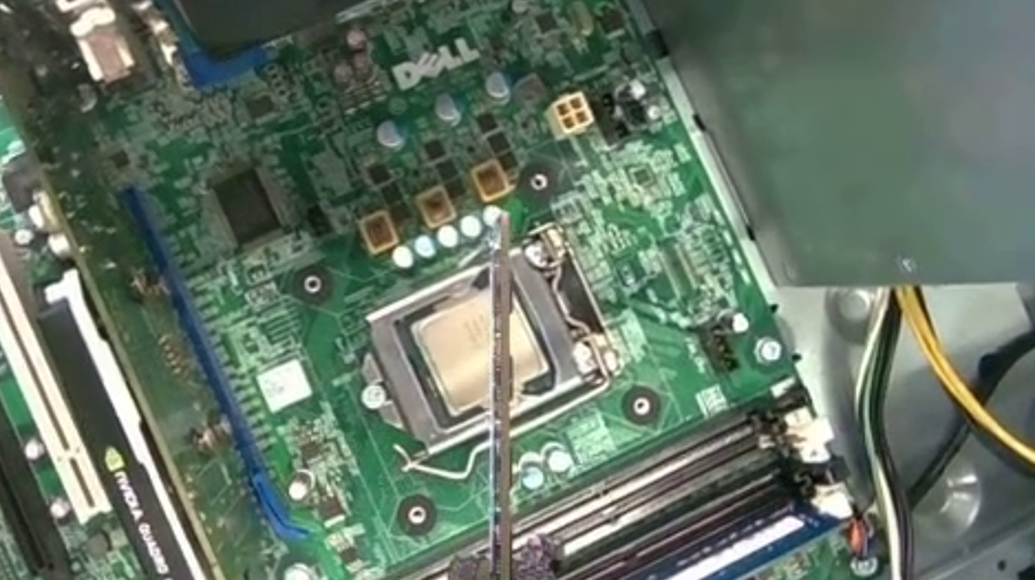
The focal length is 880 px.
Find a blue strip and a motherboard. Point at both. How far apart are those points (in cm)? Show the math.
Blue strip: pixel (133, 197), depth ≈ 24.8 cm
Motherboard: pixel (173, 285), depth ≈ 24.6 cm
Offset across the image ≈ 2.8 cm
Depth offset = 24.8 − 24.6 = 0.2 cm
Total distance = √(offset across the image² + depth offset²) = √(2.8² + 0.2²) = 2.8 cm
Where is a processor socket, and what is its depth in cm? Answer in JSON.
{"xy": [429, 360], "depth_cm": 25.8}
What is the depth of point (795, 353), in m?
0.282
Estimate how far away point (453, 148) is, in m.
0.267
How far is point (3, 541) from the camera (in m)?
0.249
